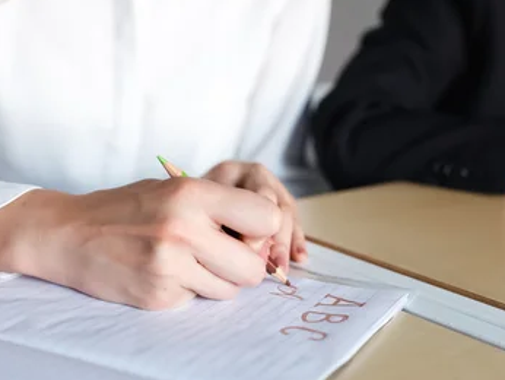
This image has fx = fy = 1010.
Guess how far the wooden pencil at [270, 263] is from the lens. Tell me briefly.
The wooden pencil at [270, 263] sits 44.1 cm from the camera.

